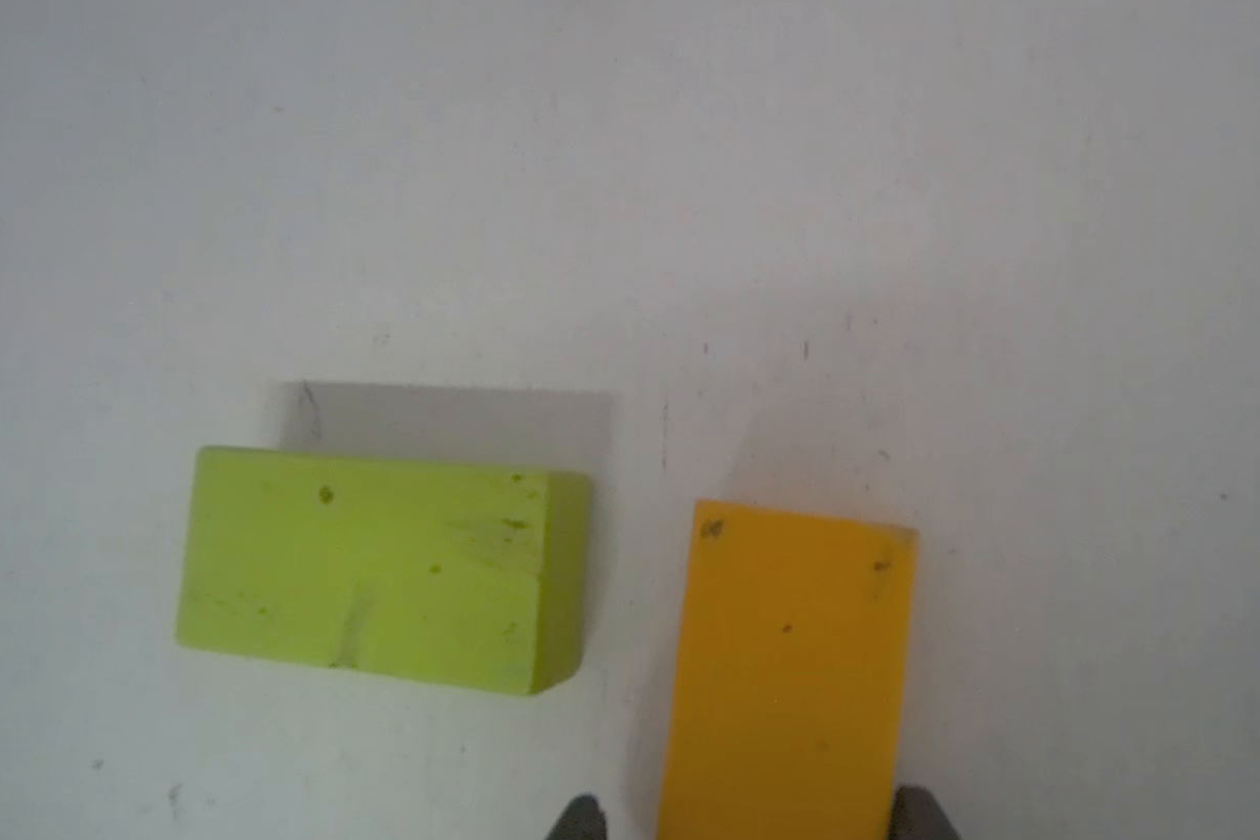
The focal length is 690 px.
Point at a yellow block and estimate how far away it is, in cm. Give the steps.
Location: (799, 587)
Edges: (667, 766), (891, 791)
Size in pixels = √((891 - 667)² + (791 - 766)²) = 225 px
True size ≈ 2.7 cm
Depth = focal length × true size / size in pixels = 690 × 2.7 / 225 = 8.3 cm
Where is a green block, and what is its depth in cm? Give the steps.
Location: (406, 570)
Edges: (185, 557), (582, 585)
Size in pixels = √((582 - 185)² + (585 - 557)²) = 398 px
True size ≈ 5.9 cm
Depth = focal length × true size / size in pixels = 690 × 5.9 / 398 = 10.2 cm
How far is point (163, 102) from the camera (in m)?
0.129
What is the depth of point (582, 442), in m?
0.107
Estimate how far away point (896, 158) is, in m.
0.101
